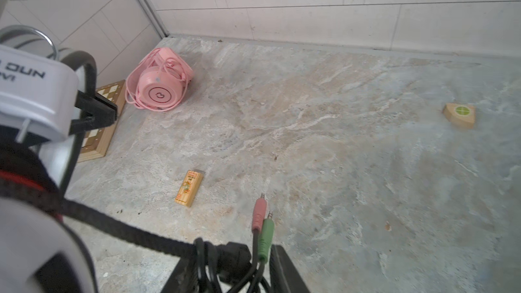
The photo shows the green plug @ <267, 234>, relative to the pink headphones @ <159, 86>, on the right.
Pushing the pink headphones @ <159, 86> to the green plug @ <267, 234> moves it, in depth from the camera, closer
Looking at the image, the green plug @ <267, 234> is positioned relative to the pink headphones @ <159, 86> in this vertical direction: down.
